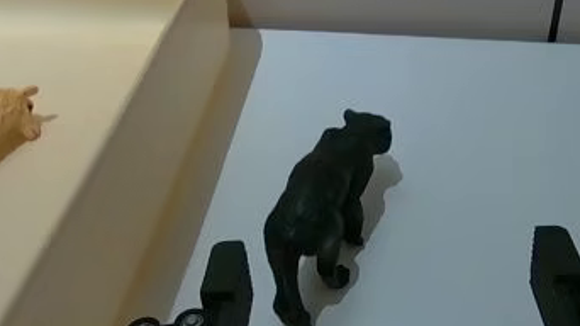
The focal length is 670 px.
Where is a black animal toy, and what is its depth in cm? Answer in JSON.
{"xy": [321, 204], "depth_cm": 24.6}
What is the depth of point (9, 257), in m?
0.286
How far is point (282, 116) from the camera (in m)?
0.347
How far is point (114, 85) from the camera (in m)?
0.364
